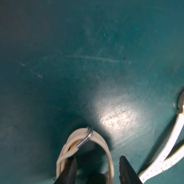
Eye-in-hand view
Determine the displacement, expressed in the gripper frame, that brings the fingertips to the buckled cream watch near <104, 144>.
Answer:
Right: 6 mm, up: 12 mm and forward: 4 mm.
